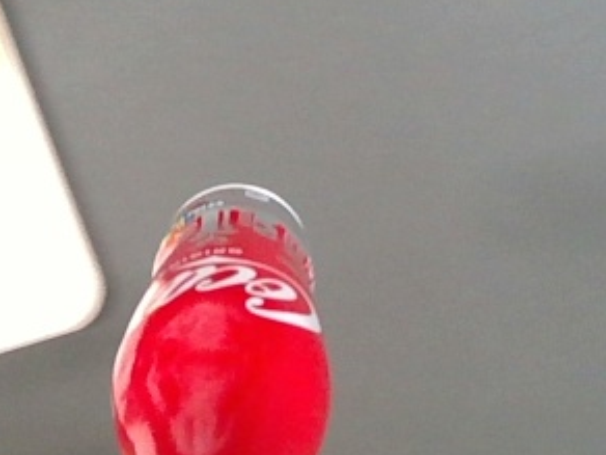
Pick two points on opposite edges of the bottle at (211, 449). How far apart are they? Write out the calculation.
Real span ≈ 4.4 cm
Edges: (121, 447), (318, 452)
Apparent span = √((318 − 121)² + (452 − 447)²) = 197 px
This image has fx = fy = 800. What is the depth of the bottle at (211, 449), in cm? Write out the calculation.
Distance from the camera = focal length × real span / apparent span = 800 × 4.4 / 197 = 17.9 cm
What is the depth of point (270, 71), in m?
0.547
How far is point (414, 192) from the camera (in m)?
0.560
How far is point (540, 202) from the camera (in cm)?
55.7
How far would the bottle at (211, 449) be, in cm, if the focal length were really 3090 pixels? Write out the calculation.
Distance from the camera = focal length × real span / apparent span = 3090 × 4.4 / 197 = 69.0 cm
